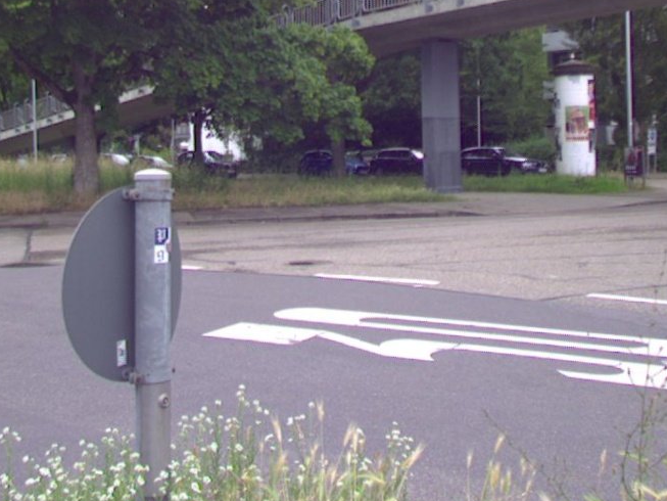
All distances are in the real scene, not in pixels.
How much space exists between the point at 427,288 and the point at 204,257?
4322 millimetres

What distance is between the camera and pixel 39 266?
40.8 ft

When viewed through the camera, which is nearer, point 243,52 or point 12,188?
point 243,52

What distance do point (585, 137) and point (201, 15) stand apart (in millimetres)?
16184

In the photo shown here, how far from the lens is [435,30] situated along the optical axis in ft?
94.6

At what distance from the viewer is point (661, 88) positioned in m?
47.9

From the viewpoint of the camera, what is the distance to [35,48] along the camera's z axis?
22.6 metres

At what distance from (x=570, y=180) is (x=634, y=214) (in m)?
10.3

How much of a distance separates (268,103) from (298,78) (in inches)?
41.7

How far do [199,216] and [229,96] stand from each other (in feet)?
9.22

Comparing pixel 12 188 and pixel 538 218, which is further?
pixel 12 188

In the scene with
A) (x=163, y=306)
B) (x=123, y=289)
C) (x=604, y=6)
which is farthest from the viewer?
(x=604, y=6)

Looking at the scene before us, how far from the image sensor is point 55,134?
4532 cm

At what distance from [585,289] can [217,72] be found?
14498 millimetres

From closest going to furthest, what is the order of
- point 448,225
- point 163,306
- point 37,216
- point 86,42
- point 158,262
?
point 163,306
point 158,262
point 448,225
point 86,42
point 37,216

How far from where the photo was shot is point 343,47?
26.6 metres

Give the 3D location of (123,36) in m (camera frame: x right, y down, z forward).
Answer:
(-4.68, -4.61, 22.05)

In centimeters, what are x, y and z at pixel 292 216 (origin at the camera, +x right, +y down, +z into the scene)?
(-96, -77, 2327)

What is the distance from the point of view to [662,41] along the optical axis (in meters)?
48.1

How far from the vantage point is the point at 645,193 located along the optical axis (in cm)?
3046

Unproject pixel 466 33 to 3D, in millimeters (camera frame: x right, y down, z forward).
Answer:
(3691, -5916, 28330)

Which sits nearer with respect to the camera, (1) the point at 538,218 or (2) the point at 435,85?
(1) the point at 538,218

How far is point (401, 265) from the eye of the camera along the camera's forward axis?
1254 centimetres
